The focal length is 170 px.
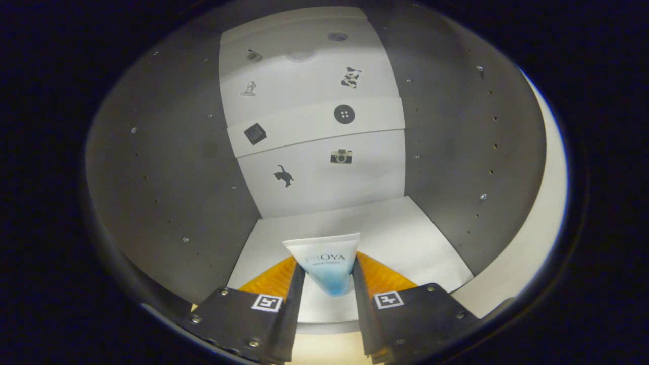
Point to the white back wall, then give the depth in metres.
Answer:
[314, 187], 0.345 metres

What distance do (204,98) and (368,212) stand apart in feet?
1.258

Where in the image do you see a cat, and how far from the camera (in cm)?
(284, 176), 32.5 cm

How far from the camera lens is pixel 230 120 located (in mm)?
259

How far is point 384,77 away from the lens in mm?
250

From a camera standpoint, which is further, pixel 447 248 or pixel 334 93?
pixel 334 93

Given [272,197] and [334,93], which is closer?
[334,93]

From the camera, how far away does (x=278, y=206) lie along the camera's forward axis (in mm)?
353

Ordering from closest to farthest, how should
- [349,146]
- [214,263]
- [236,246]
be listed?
1. [214,263]
2. [236,246]
3. [349,146]

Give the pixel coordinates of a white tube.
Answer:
(325, 261)

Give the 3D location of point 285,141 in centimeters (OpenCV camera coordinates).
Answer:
(-8.0, -10.3, 29.5)

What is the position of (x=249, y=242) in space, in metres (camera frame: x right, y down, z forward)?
(-0.147, 0.114, 0.272)

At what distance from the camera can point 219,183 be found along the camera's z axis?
0.232 m

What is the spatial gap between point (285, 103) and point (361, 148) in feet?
0.586

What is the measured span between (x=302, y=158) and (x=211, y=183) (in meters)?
0.176

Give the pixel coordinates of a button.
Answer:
(344, 114)

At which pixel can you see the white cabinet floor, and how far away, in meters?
[405,238], 0.218 meters

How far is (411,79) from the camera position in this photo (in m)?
0.200

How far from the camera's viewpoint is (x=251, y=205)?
328 mm

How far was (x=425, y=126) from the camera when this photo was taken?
22.1cm

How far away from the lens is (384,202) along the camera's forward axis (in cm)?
32.1

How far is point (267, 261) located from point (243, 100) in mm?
338

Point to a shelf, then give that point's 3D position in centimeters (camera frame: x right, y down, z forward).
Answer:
(314, 124), at (-2.5, -13.8, 28.8)
